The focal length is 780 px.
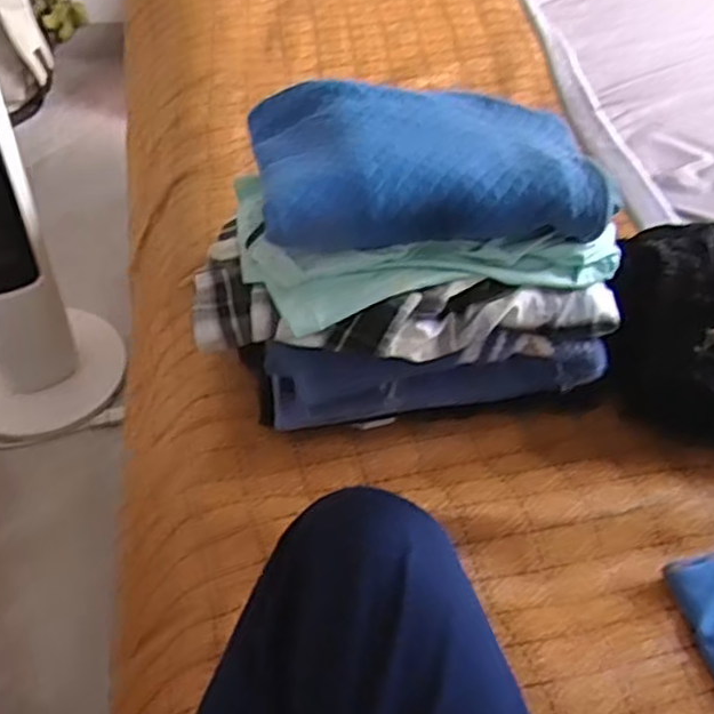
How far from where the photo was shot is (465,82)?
111.4 centimetres

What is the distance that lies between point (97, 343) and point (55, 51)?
1053mm

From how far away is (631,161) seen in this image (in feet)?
3.344

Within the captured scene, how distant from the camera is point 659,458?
0.729 m

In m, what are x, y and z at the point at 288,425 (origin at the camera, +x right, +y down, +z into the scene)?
(-0.063, 0.063, 0.717)

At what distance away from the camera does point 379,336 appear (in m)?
0.627

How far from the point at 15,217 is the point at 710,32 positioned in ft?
3.843

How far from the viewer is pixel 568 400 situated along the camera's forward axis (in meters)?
0.745

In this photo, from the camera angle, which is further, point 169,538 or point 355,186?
point 169,538

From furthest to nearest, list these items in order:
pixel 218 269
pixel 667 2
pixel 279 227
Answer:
1. pixel 667 2
2. pixel 218 269
3. pixel 279 227

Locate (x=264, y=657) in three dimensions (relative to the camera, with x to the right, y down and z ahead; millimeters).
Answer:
(-56, 181, 472)

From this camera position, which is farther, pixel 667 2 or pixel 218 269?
pixel 667 2

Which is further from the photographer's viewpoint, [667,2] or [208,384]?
[667,2]

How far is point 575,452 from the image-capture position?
71.3 cm

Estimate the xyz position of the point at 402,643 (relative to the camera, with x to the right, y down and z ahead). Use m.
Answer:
(0.026, 0.164, 0.452)

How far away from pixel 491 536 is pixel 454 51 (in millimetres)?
786

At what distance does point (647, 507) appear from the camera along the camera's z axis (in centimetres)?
67.7

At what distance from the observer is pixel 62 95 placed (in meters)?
2.053

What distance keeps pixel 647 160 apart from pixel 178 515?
760mm

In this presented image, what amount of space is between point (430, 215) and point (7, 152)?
698 millimetres

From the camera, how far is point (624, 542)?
66.3cm

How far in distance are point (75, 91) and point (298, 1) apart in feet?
3.629

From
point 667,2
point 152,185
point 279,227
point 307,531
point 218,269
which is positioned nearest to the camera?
point 307,531
